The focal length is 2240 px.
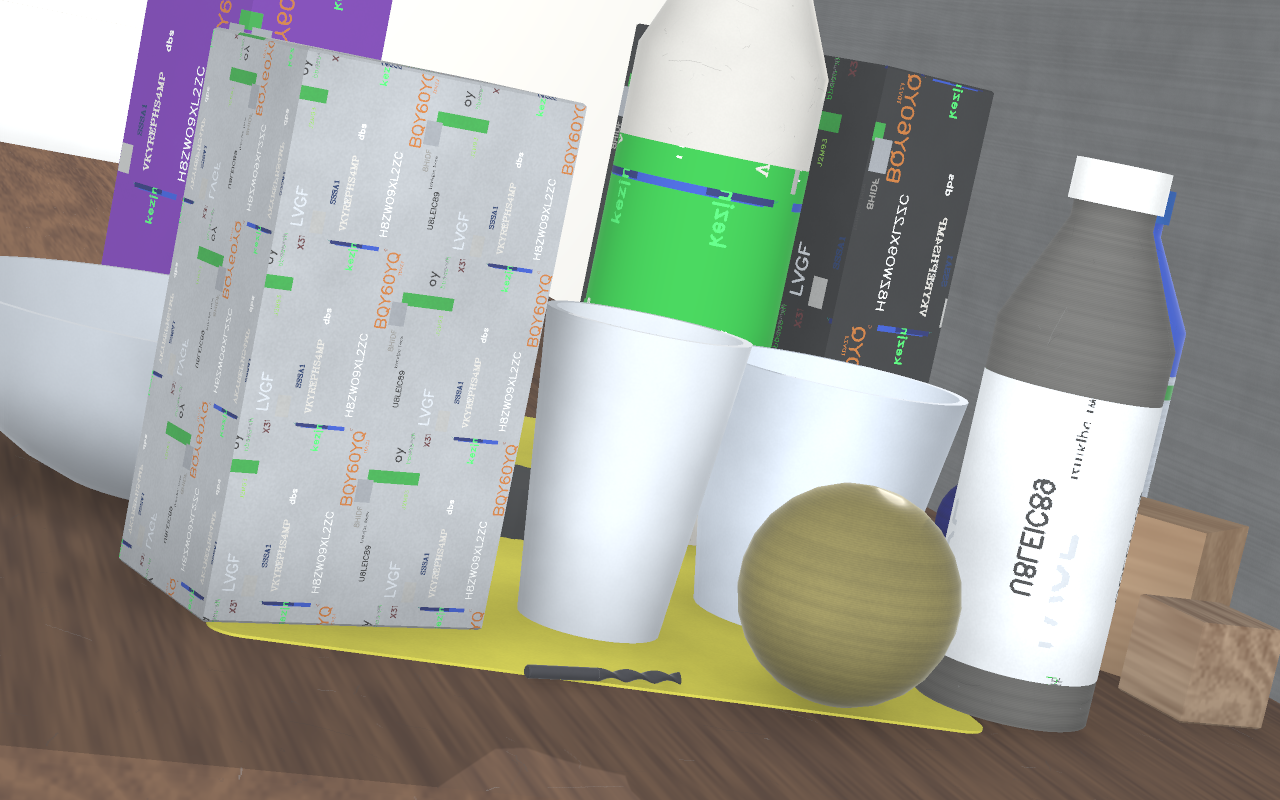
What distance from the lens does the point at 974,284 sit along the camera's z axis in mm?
1747

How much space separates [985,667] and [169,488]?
0.829ft

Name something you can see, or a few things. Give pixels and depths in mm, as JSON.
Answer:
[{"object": "cup", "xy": [620, 464], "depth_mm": 675}]

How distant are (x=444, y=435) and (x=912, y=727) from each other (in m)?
0.164

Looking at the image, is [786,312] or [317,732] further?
[786,312]

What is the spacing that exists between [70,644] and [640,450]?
18.4 centimetres

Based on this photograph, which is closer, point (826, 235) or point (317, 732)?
point (317, 732)

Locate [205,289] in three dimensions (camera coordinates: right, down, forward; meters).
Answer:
(-0.123, -0.031, 0.632)

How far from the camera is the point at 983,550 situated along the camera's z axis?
2.262ft

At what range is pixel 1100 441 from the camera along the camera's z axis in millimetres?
677

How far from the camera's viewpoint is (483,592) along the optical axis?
26.27 inches

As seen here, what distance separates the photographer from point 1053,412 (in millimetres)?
677

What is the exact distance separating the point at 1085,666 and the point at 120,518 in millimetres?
310

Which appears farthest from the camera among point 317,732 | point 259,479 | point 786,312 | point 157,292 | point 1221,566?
point 786,312

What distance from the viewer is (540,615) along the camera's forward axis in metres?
0.692

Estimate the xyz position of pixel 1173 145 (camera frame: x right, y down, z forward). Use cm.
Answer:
(36.0, -17.2, 150.7)

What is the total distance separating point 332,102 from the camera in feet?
1.976

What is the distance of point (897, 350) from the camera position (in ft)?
3.054
